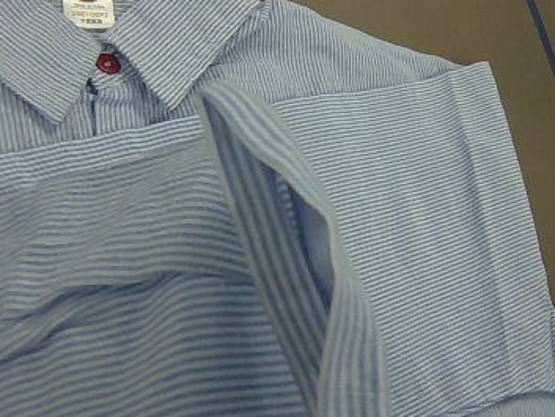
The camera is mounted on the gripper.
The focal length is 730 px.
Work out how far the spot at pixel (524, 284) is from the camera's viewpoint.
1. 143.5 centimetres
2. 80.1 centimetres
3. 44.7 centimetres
3

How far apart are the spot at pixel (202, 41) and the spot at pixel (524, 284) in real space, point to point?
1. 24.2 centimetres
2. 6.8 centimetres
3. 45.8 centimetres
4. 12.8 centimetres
1

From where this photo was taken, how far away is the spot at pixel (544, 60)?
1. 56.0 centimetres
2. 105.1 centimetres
1

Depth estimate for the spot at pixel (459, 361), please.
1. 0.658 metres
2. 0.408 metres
2

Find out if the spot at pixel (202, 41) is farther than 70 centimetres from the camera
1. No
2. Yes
1

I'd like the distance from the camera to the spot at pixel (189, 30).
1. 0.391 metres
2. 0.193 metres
1

